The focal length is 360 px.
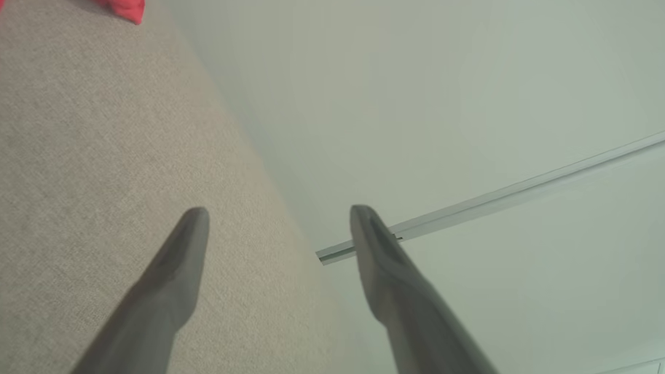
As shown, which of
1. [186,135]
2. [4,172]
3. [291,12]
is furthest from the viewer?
[291,12]

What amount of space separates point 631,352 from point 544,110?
1.028 m

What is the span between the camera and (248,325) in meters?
0.286

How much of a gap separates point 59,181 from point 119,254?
0.165 feet

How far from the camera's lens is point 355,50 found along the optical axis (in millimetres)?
728

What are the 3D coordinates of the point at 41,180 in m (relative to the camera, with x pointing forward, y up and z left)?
(0.155, 0.003, 0.140)

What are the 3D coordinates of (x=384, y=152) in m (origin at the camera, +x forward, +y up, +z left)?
(0.856, 0.081, -0.118)

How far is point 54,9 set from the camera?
0.653ft

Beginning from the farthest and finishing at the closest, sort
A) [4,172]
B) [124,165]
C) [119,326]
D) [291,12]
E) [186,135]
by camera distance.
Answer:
[291,12] > [186,135] > [124,165] > [4,172] > [119,326]

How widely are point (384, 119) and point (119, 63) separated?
0.632 meters

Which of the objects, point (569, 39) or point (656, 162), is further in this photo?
point (656, 162)

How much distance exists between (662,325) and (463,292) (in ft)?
2.284

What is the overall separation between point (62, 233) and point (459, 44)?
75.8cm

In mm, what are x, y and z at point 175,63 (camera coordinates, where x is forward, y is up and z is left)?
(345, 125, 157)

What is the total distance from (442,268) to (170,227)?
94.3 cm

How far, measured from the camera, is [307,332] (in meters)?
0.407

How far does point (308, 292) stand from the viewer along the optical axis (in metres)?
0.470

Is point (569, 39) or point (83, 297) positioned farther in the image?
point (569, 39)

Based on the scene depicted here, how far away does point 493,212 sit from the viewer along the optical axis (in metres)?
0.963

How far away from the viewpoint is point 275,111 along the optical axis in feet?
2.543

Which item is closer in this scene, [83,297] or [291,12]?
[83,297]

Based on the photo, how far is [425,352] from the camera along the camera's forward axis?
0.220ft

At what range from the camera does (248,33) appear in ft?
2.254
